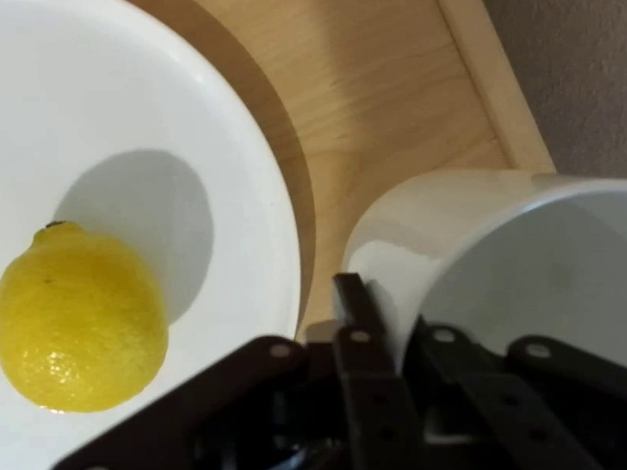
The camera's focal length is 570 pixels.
How much distance separates the camera from pixel (x=166, y=86) (inches)? Number only.
=> 9.6
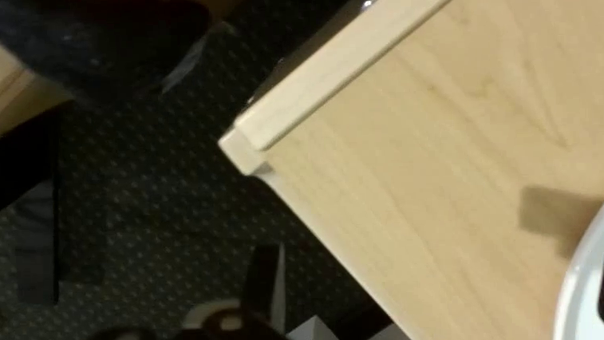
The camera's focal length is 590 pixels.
How much distance separates the camera from pixel (x=200, y=85) (inches)? Number only.
=> 41.2
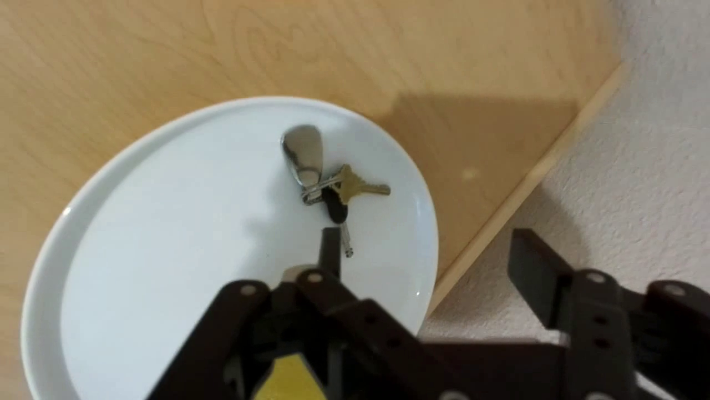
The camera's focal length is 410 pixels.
How much distance separates the camera from pixel (x=629, y=349) (inches)? Number only.
=> 3.4
